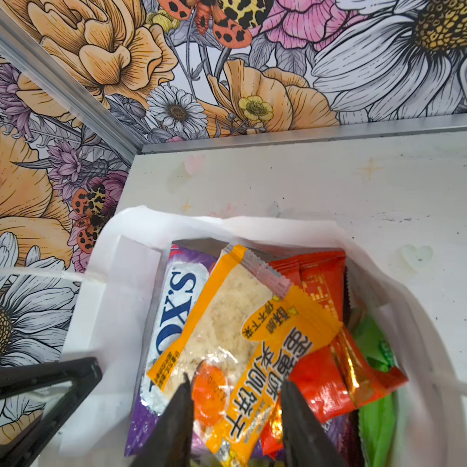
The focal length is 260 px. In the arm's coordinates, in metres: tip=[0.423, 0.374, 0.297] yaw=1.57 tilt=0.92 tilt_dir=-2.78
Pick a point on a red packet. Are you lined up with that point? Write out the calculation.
Red packet: at (318, 283)
Where the gripper would land if lowered straight down: (269, 386)
Offset right in the picture ≈ 0.028 m
Offset up in the picture ≈ 0.048 m
Picture right, in the arm's axes = (cos(yaw), sin(yaw)) = (cos(1.57), sin(1.57)) = (0.001, 1.000)
Picture up, in the arm's axes = (-sin(yaw), cos(yaw)) = (-1.000, 0.001)
Move = offset right × picture right + offset up × picture up = 0.028 × (0.001, 1.000) + 0.048 × (-1.000, 0.001) = (-0.048, 0.028) m
Goal = tip + move = (0.423, 0.374) + (-0.048, 0.028) = (0.375, 0.402) m
Length of the move = √((-0.048)² + 0.028²) = 0.056 m
Lined up (within 0.02 m)? 0.056 ≥ 0.02, so no
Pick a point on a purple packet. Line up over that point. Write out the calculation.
Purple packet: at (192, 259)
Where the gripper would land if lowered straight down: (269, 386)
Offset right in the picture ≈ -0.059 m
Offset up in the picture ≈ 0.075 m
Picture right, in the arm's axes = (cos(yaw), sin(yaw)) = (cos(1.57), sin(1.57)) = (0.001, 1.000)
Picture up, in the arm's axes = (-sin(yaw), cos(yaw)) = (-1.000, 0.001)
Move = offset right × picture right + offset up × picture up = -0.059 × (0.001, 1.000) + 0.075 × (-1.000, 0.001) = (-0.075, -0.059) m
Goal = tip + move = (0.423, 0.374) + (-0.075, -0.059) = (0.348, 0.315) m
Length of the move = √((-0.075)² + (-0.059)²) = 0.095 m
Lined up before the move (within 0.02 m)? 0.095 ≥ 0.02, so no
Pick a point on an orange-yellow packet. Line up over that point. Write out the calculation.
Orange-yellow packet: at (233, 336)
Where the gripper would land if lowered straight down: (269, 386)
Offset right in the picture ≈ -0.018 m
Offset up in the picture ≈ 0.023 m
Picture right, in the arm's axes = (cos(yaw), sin(yaw)) = (cos(1.57), sin(1.57)) = (0.001, 1.000)
Picture up, in the arm's axes = (-sin(yaw), cos(yaw)) = (-1.000, 0.001)
Move = offset right × picture right + offset up × picture up = -0.018 × (0.001, 1.000) + 0.023 × (-1.000, 0.001) = (-0.023, -0.018) m
Goal = tip + move = (0.423, 0.374) + (-0.023, -0.018) = (0.400, 0.356) m
Length of the move = √((-0.023)² + (-0.018)²) = 0.029 m
Lined up before the move (within 0.02 m)? 0.029 ≥ 0.02, so no
